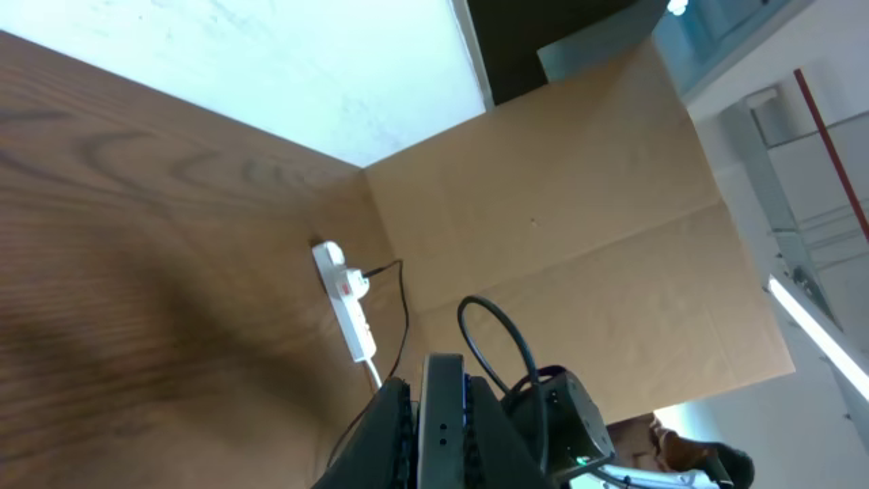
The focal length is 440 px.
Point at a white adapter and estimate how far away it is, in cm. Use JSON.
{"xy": [345, 284], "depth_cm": 71.7}
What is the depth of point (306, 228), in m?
0.753
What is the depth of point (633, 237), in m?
1.010
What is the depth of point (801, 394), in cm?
280.4
